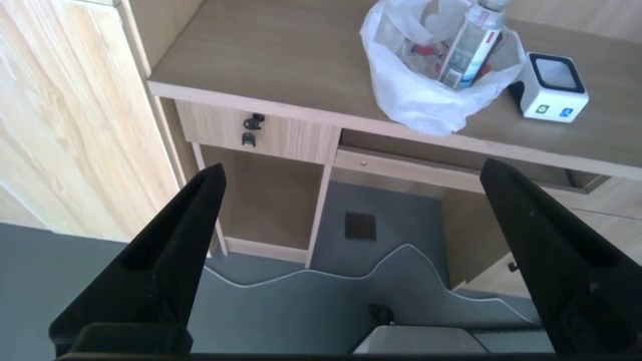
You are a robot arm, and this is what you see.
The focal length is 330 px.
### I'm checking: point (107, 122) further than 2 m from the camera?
Nope

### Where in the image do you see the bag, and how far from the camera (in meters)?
(431, 85), 0.51 m

